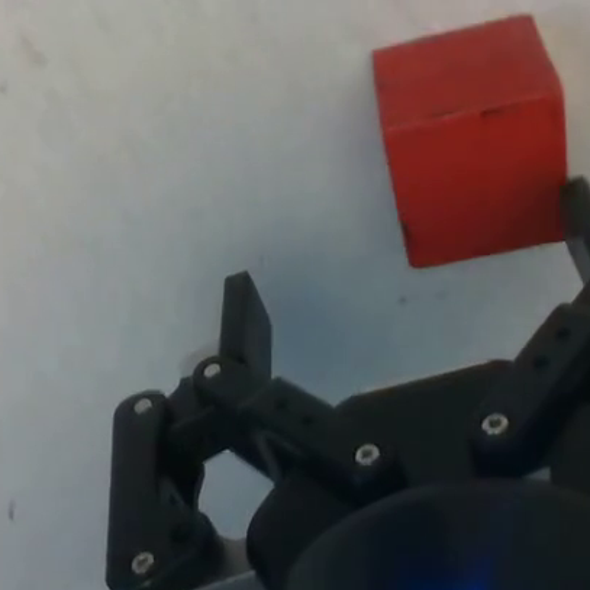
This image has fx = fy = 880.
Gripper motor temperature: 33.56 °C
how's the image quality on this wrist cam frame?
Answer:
It's a bit soft and low-res, but the lighting is good enough to make out the main shapes.
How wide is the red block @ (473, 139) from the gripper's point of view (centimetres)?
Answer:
4.7
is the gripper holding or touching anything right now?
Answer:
It isn't gripping anything, though the right fingertip looks to be right up against the red block.
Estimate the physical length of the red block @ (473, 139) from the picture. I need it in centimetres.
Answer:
6.8
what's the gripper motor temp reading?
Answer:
33.56 °C
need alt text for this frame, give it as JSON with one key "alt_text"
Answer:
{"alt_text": "Wrist camera view of an open black robot gripper next to a red block on a pale surface"}
